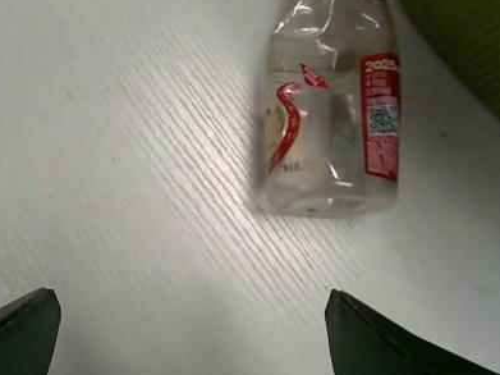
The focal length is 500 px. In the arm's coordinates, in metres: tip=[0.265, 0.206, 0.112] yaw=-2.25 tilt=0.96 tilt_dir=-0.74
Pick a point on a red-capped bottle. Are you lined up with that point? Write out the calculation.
Red-capped bottle: pixel (328, 110)
Spot straight below the gripper: (184, 293)
Error right in the picture ≈ 0.060 m
Error up in the picture ≈ 0.079 m
Picture right, in the arm's axes = (cos(yaw), sin(yaw)) = (cos(-2.25), sin(-2.25)) = (-0.628, -0.778)
Picture up, in the arm's axes = (-sin(yaw), cos(yaw)) = (0.778, -0.628)
Move = error right × picture right + error up × picture up = 0.060 × (-0.628, -0.778) + 0.079 × (0.778, -0.628) = (0.024, -0.096) m
Goal = tip + move = (0.265, 0.206) + (0.024, -0.096) = (0.289, 0.110) m
Length of the move = √(0.024² + (-0.096)²) = 0.099 m
Lined up (within 0.02 m)? 0.099 ≥ 0.02, so no
